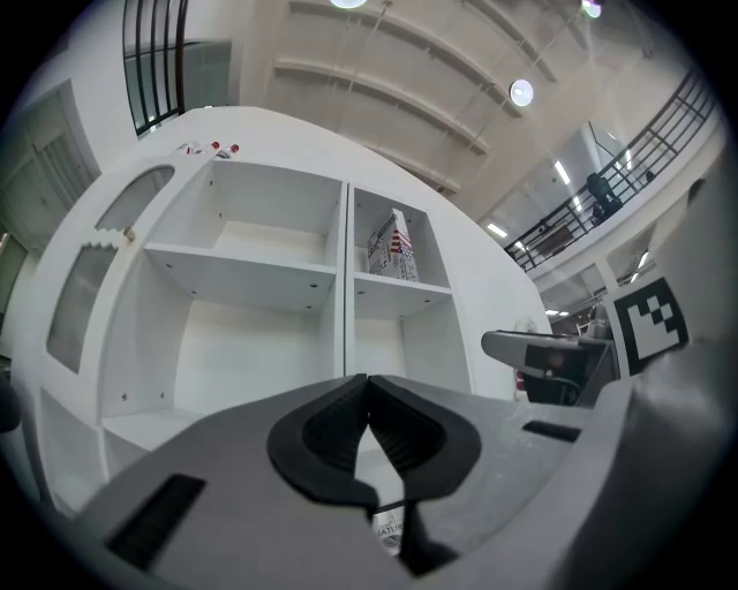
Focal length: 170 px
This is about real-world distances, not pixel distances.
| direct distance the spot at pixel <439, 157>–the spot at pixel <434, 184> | 0.815 meters |
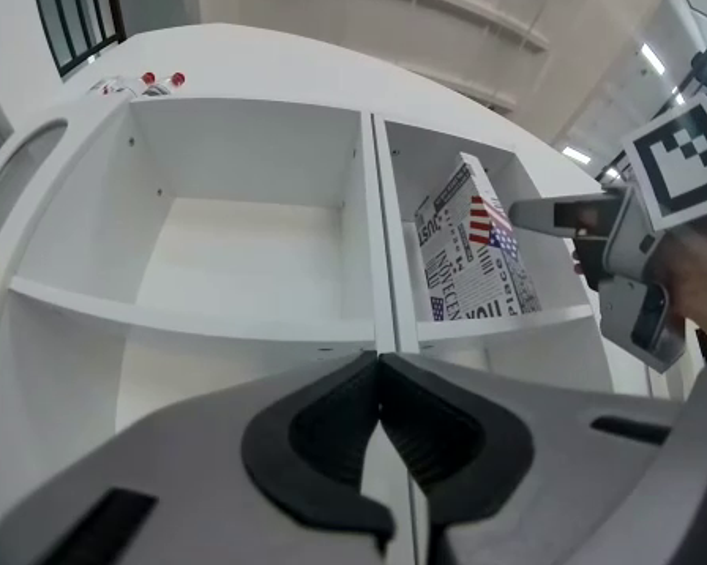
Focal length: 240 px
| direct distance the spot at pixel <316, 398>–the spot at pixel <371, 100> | 1.040 meters |
